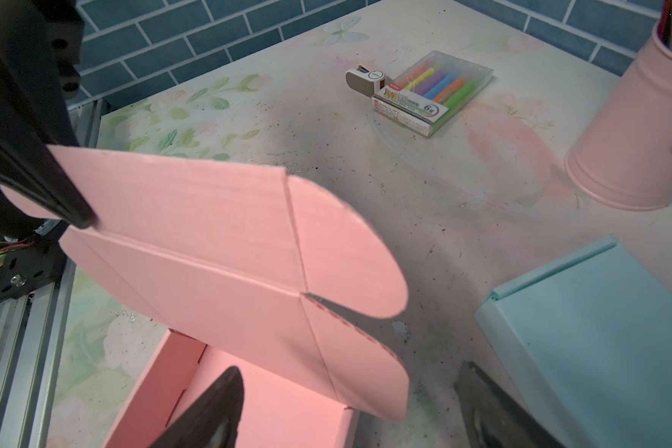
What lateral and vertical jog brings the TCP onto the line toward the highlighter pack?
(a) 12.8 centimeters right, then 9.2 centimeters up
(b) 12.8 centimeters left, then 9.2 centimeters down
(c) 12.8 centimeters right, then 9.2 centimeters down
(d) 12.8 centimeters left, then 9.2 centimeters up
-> a
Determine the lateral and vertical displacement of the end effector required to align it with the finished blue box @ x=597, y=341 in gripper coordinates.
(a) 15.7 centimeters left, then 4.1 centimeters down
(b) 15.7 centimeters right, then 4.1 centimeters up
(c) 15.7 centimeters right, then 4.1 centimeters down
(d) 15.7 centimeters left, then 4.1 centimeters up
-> c
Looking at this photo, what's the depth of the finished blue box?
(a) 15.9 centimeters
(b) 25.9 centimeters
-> a
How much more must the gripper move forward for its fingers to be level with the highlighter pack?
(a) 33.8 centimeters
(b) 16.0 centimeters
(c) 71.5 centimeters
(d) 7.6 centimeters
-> a
